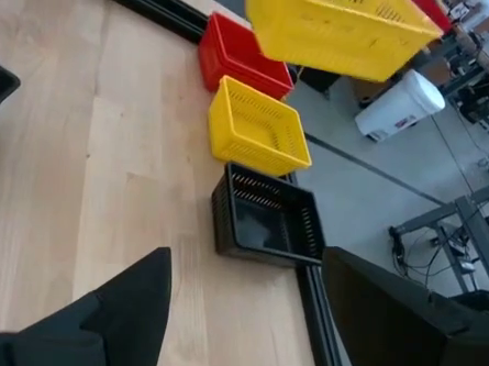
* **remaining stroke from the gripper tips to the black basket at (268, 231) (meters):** 0.349
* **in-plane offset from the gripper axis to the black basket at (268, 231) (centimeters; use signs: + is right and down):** (6.5, 15.8)
